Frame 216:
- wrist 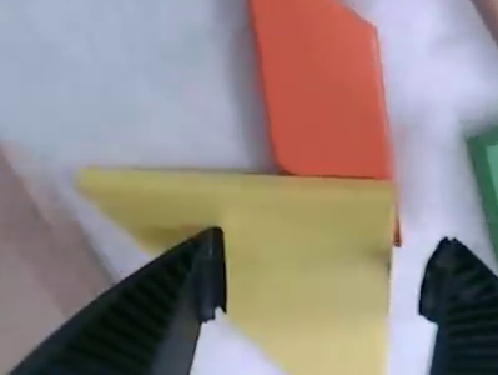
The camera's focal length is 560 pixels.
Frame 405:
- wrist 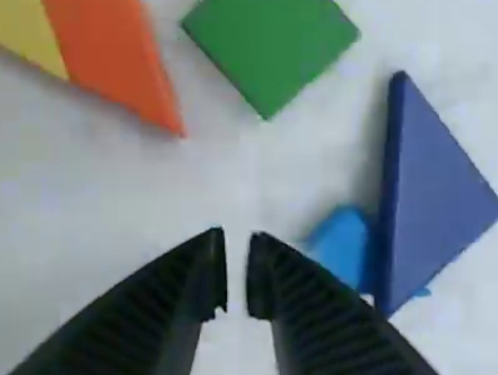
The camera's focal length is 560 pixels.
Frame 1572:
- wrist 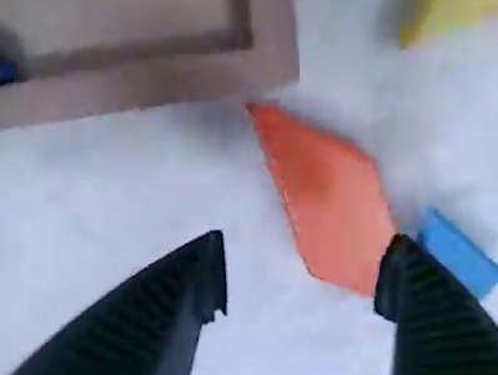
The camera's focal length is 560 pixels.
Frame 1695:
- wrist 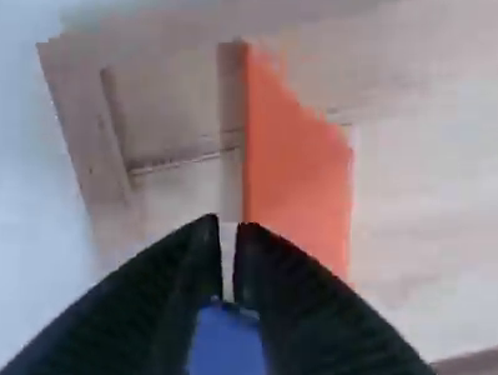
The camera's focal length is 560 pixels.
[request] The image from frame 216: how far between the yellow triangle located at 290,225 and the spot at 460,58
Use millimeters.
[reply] 53
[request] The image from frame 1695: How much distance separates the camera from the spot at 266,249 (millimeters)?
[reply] 124
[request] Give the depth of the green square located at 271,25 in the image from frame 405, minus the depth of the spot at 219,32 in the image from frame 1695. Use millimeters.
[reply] 22
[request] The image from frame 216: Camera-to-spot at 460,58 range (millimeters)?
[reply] 123
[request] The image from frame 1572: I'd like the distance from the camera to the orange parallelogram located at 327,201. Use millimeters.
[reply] 144
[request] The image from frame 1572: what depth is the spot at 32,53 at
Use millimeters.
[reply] 125
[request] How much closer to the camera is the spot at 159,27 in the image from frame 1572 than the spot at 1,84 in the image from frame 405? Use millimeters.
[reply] 37
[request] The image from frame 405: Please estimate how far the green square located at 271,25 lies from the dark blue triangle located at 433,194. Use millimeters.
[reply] 64
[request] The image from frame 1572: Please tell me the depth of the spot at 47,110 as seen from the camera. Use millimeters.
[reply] 125
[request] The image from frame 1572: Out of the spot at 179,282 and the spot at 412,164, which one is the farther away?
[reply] spot at 412,164
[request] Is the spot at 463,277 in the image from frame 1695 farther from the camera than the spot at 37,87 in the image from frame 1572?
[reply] yes
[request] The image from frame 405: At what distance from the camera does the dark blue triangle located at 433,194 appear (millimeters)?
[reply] 153
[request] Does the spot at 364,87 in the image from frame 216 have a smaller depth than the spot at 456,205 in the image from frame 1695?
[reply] yes
